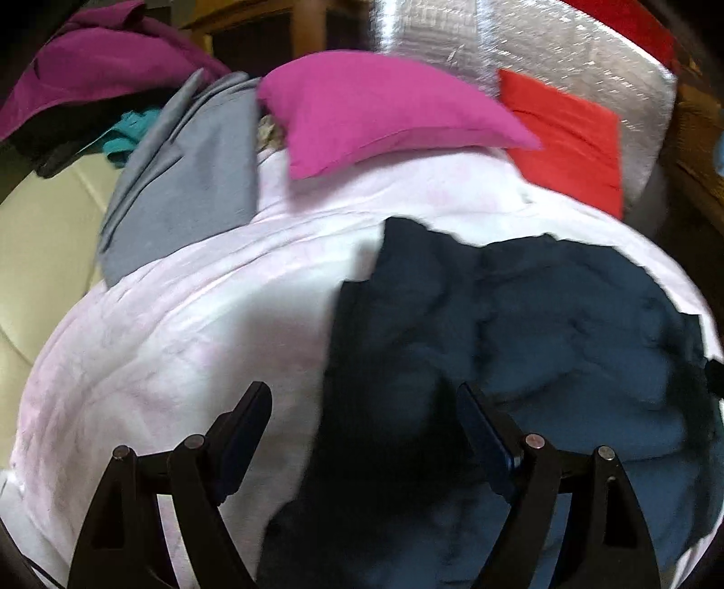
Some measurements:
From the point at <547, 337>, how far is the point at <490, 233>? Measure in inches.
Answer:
8.8in
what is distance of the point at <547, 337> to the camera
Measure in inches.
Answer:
5.2in
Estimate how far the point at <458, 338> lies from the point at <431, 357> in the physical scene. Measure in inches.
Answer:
0.8in
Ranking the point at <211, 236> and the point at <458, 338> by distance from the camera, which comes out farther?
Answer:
the point at <211, 236>
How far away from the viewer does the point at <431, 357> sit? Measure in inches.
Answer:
5.1in
